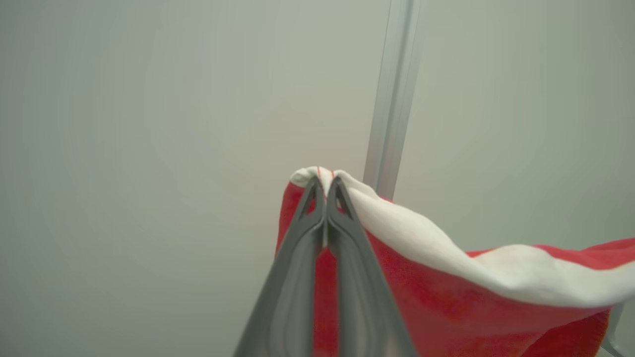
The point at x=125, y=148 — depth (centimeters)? 27.4 cm
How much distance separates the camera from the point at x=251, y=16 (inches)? 10.6 in
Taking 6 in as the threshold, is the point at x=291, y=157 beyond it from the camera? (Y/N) Y
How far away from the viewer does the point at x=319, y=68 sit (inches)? 12.1 in
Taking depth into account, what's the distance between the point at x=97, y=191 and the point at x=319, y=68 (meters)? 0.307 m
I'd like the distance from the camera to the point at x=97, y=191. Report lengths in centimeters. 27.7 cm
